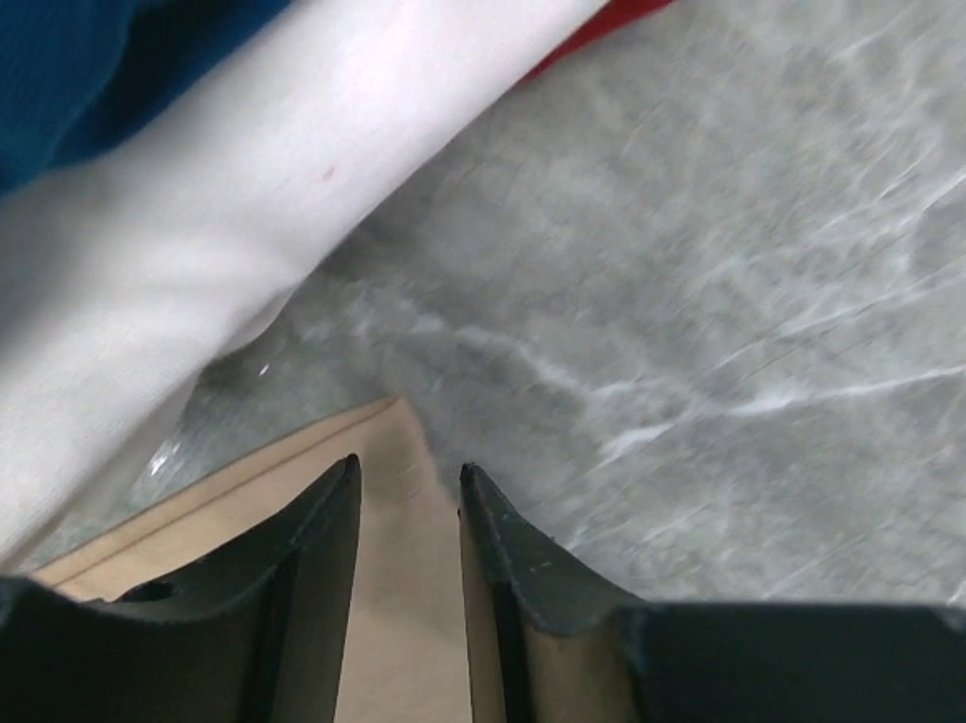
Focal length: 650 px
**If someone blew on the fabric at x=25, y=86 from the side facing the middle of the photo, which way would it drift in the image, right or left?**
Left.

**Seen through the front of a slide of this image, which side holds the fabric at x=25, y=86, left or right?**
Left.

